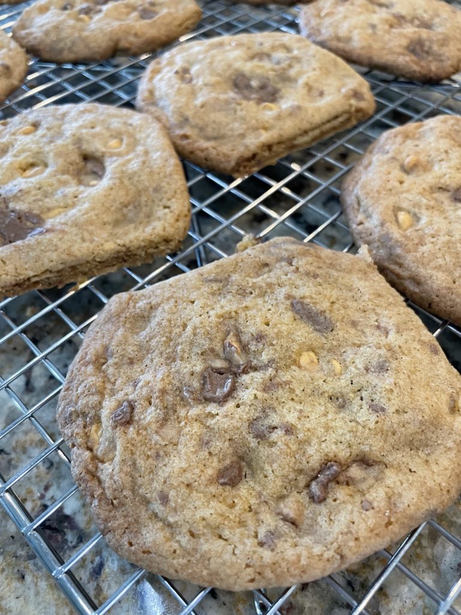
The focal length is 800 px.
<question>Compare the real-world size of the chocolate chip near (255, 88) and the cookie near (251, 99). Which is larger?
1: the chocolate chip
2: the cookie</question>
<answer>2</answer>
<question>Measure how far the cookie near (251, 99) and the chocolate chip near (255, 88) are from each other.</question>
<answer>0.6 cm</answer>
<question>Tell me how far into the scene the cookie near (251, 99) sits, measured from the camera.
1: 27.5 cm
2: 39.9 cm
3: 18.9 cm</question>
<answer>1</answer>
